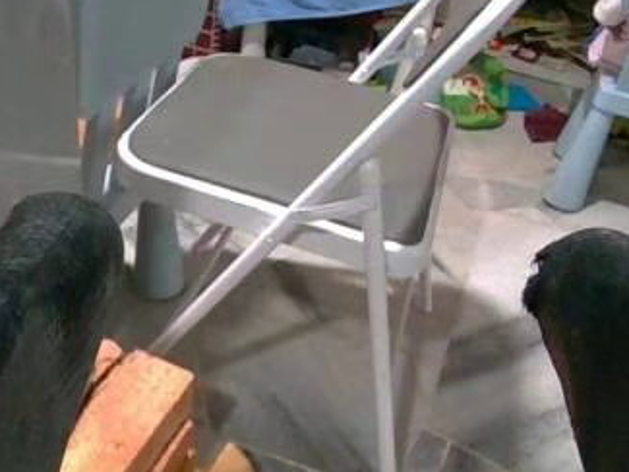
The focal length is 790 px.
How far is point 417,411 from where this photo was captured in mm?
1154

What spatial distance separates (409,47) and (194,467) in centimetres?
63.7

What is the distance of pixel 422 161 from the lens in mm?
969

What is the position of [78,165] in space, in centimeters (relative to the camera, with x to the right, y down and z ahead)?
(-22.1, -6.5, 71.3)

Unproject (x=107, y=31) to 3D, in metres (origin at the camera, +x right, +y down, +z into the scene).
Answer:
(-0.220, -0.216, 0.809)

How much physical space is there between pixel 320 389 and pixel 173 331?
12.01 inches

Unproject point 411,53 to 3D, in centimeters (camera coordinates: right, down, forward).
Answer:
(13.4, -25.7, 110.6)

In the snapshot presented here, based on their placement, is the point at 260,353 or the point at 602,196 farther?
the point at 602,196

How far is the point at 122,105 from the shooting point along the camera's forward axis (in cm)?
90.8

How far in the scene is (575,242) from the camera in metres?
0.105

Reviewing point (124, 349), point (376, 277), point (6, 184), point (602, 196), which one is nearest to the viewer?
point (6, 184)

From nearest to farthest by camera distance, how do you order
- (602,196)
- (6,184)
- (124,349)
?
1. (6,184)
2. (124,349)
3. (602,196)

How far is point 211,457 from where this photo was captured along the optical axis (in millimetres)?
1032

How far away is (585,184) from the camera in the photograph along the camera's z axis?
163.9 centimetres

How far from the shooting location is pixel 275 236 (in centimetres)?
84.0

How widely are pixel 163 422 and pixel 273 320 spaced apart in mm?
430

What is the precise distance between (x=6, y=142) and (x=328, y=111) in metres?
0.528

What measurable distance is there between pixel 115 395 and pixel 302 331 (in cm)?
44.5

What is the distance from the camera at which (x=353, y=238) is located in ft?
2.760

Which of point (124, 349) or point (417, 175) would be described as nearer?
point (417, 175)

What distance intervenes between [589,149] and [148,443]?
1.132 m

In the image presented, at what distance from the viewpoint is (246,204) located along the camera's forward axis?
0.841 meters
